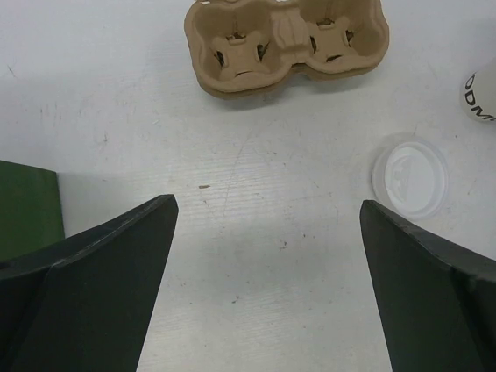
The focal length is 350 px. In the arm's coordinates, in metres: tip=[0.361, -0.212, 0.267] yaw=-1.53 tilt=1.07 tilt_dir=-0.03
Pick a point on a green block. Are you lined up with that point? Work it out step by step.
Green block: at (31, 226)
Where the gripper would land, going straight down: (250, 218)
Gap right in the picture ≈ -0.200 m
Gap up in the picture ≈ -0.012 m
Picture right, in the arm's axes = (cos(yaw), sin(yaw)) = (cos(-1.53), sin(-1.53)) = (0.041, -0.999)
Picture up, in the arm's axes = (-sin(yaw), cos(yaw)) = (0.999, 0.041)
Move = gap right × picture right + gap up × picture up = -0.200 × (0.041, -0.999) + (-0.012) × (0.999, 0.041) = (-0.020, 0.199) m
Target = tip + move = (0.361, -0.212) + (-0.020, 0.199) = (0.341, -0.013) m
Distance to move = √((-0.020)² + 0.199²) = 0.200 m
Lined up (within 0.02 m)? 0.200 ≥ 0.02, so no
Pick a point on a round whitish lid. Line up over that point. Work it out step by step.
Round whitish lid: at (409, 175)
Where the gripper would land, going straight down: (250, 218)
Gap right in the picture ≈ 0.184 m
Gap up in the picture ≈ 0.054 m
Picture right, in the arm's axes = (cos(yaw), sin(yaw)) = (cos(-1.53), sin(-1.53)) = (0.041, -0.999)
Picture up, in the arm's axes = (-sin(yaw), cos(yaw)) = (0.999, 0.041)
Move = gap right × picture right + gap up × picture up = 0.184 × (0.041, -0.999) + 0.054 × (0.999, 0.041) = (0.061, -0.182) m
Target = tip + move = (0.361, -0.212) + (0.061, -0.182) = (0.422, -0.394) m
Distance to move = √(0.061² + (-0.182)²) = 0.192 m
Lined up already (within 0.02 m)? 0.192 ≥ 0.02, so no
